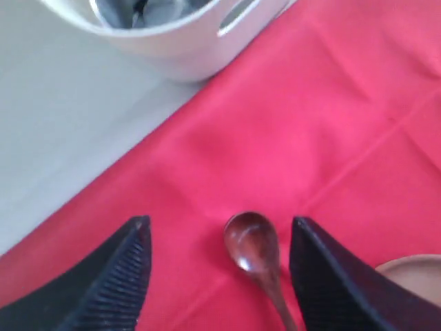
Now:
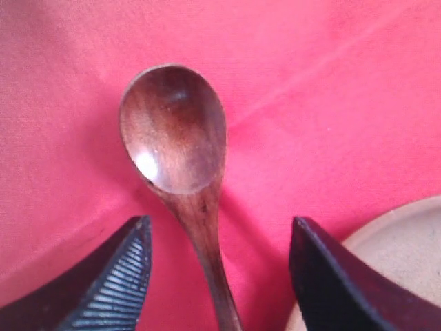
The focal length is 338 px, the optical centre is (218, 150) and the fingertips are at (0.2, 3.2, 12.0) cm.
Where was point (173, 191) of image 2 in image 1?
[255, 271]
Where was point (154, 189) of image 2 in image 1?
[244, 272]
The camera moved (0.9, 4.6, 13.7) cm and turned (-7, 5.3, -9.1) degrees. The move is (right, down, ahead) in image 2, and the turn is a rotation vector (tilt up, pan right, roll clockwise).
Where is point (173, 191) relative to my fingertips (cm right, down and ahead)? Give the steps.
Match in image 1: (255, 271)
Lens distortion: small, but the parallax is too slight for a reliable depth
Estimated depth: about 13.5 cm
Right of the camera = (x - centre x) * depth / focal length = (173 - 218) * 13.5 / 338 = -1.8 cm
Down from the camera = (y - centre y) * depth / focal length = (191 - 150) * 13.5 / 338 = 1.6 cm
Offset = (right, down, depth) - fingertips = (-1.8, 1.6, 13.5) - (0.2, 3.2, 12.0) = (-2.0, -1.6, 1.5) cm
Between the fingers? no
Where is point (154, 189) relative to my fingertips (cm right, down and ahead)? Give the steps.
Match in image 1: (244, 272)
Lens distortion: small
Corrected for the turn = (244, 272) rotated by (7, -5.3, 9.1) degrees = (197, 227)
Disparity in x = 197 - 154 = 43 px
Pixels from centre = 197 - 218 = -21 px
Depth = (focal length * move right - pixels from centre * move ahead) / disparity = (338 * 0.9 - (-21) * 13.7) / 43 = (304.2 - (-287.7)) / 43 = 591.9 / 43 = 13.8 cm
Right of the camera = (x - centre x) * depth / focal length = (154 - 218) * 13.8 / 338 = -2.6 cm
Down from the camera = (y - centre y) * depth / focal length = (189 - 150) * 13.8 / 338 = 1.6 cm
Offset = (right, down, depth) - fingertips = (-2.6, 1.6, 13.8) - (0.2, 3.2, 12.0) = (-2.8, -1.6, 1.8) cm
Between the fingers? no
